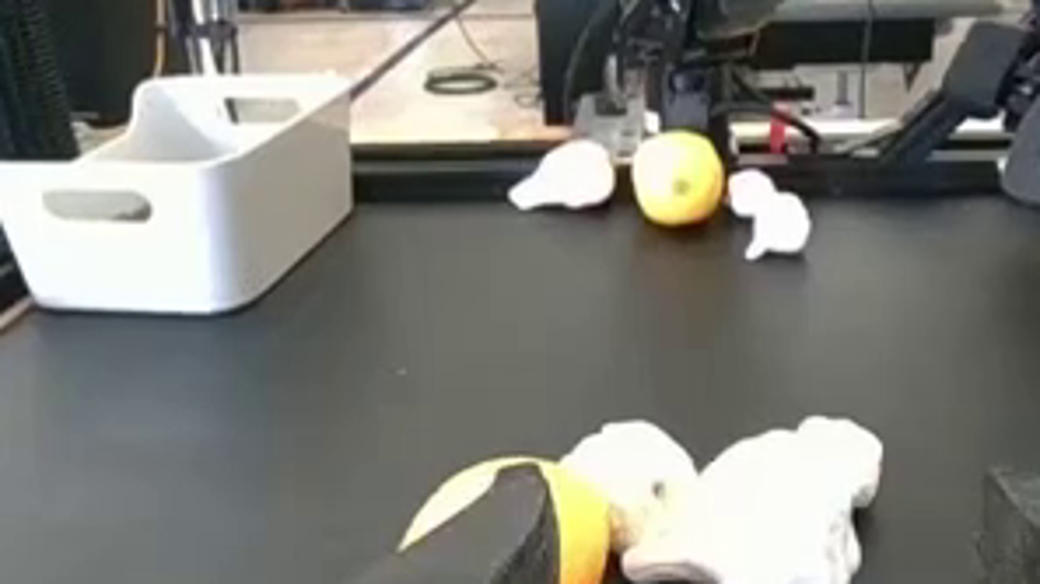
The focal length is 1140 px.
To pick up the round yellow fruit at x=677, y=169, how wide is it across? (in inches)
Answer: 2.2 inches
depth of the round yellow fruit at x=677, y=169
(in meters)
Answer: 0.678 meters
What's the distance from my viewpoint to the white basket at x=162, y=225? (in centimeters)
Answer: 58.2 centimeters
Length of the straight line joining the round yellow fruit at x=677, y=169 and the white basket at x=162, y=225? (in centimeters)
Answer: 28.6 centimeters
